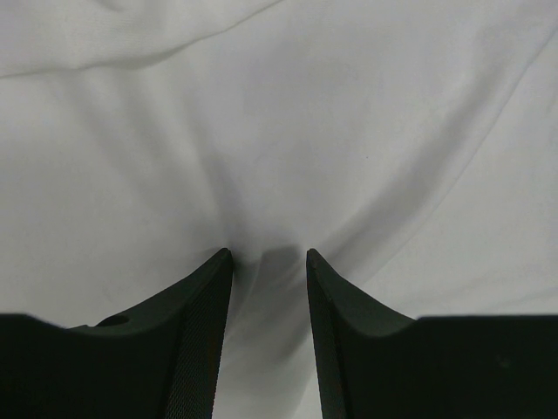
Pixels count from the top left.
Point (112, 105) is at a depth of 12.9 centimeters.
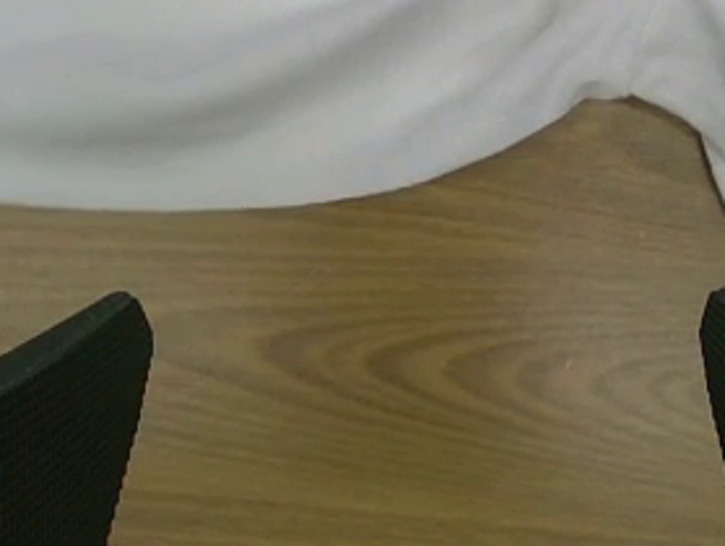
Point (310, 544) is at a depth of 29.4 centimeters.
